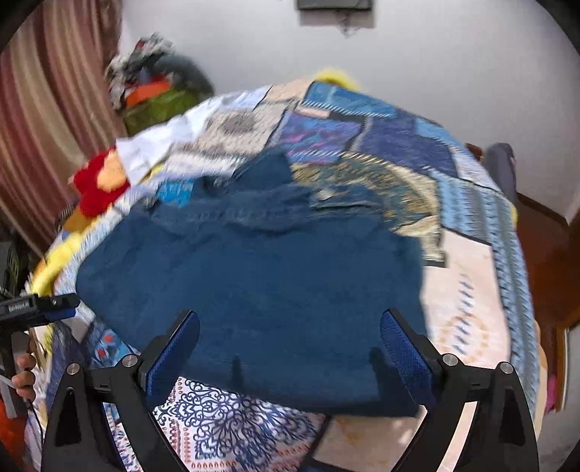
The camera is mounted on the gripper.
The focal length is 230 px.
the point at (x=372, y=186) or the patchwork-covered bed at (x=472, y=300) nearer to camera the patchwork-covered bed at (x=472, y=300)
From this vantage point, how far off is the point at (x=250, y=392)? about 16.3 cm
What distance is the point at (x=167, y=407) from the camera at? about 15.6 cm
